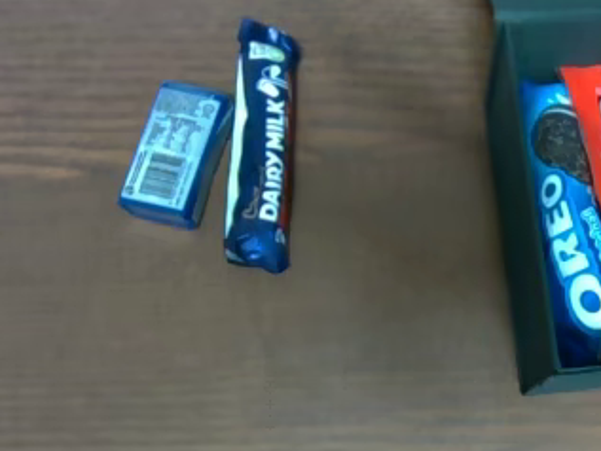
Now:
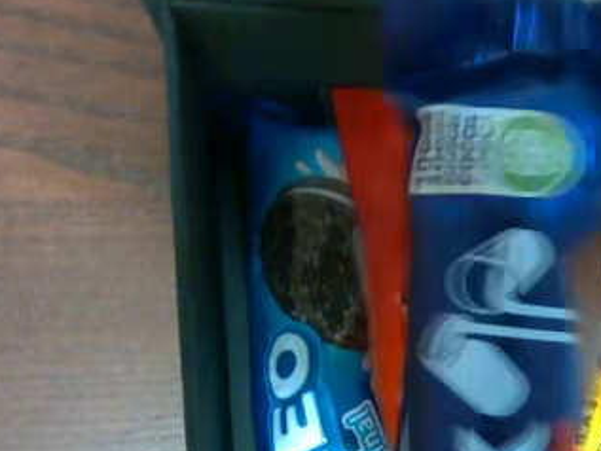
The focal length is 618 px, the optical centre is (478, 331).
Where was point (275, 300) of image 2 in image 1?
[542, 161]
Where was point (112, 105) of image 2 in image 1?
[444, 108]
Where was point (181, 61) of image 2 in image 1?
[510, 46]
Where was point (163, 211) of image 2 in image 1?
[470, 154]
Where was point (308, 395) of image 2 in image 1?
[563, 202]
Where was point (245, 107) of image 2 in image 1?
[519, 83]
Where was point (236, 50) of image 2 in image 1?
[524, 46]
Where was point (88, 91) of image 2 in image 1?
[433, 103]
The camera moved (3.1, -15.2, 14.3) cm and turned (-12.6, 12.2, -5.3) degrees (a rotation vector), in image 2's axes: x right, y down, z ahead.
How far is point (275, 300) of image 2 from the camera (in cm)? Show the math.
Same point in image 1: (542, 161)
Lens distortion: small
With the camera's turn undone = (542, 161) rotated by (12.6, -12.2, 5.3) degrees = (433, 4)
Shift in y = 4 - 300 = -296 px
Pixels from centre = 4 - 331 = -327 px
Depth = (focal length × move down - pixels from centre × move ahead) / shift = (618 × (-15.2) - (-327) × 14.3) / (-296) = (-9393.6 - (-4676.1)) / (-296) = -4717.5 / (-296) = 15.9 cm
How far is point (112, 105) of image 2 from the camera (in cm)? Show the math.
Same point in image 1: (444, 108)
Lens distortion: small
With the camera's turn undone = (444, 108) rotated by (12.6, -12.2, 5.3) degrees = (327, -83)
Shift in x = 327 - 112 = 215 px
Pixels from centre = 327 - 478 = -151 px
Depth = (focal length × move right - pixels from centre × move ahead) / shift = (618 × 3.1 - (-151) × 14.3) / 215 = (1915.8 - (-2159.3)) / 215 = 4075.1 / 215 = 19.0 cm
